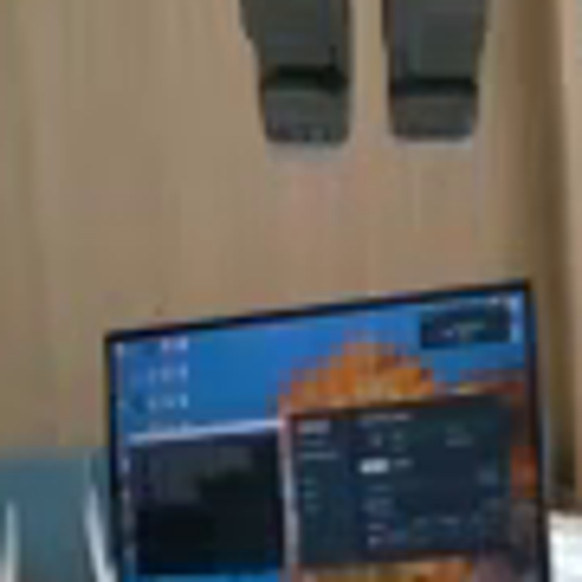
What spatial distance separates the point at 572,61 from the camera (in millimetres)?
2573

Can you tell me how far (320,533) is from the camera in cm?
108.8

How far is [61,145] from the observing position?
294.4 centimetres

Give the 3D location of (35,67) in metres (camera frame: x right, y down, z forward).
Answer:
(-0.803, -0.527, 2.957)

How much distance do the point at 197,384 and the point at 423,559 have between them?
332 millimetres

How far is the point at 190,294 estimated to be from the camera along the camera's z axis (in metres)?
2.897

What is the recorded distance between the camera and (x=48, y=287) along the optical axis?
115.62 inches

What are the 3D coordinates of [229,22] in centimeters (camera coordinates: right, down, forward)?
(-18.7, -63.4, 289.7)

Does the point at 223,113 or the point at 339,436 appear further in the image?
the point at 223,113

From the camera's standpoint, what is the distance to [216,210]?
2.895m

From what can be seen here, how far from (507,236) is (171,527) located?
74.78 inches

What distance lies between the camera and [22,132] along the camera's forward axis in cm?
295.6

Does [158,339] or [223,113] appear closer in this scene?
[158,339]

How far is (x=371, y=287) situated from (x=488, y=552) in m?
1.827

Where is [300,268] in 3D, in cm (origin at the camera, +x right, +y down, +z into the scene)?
(3.6, -5.0, 286.6)

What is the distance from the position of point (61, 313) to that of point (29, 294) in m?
0.114

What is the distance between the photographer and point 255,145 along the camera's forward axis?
2.886m

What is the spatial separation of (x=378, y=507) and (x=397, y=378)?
0.400 ft

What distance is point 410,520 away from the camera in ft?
3.480

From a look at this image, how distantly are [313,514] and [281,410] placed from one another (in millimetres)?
106
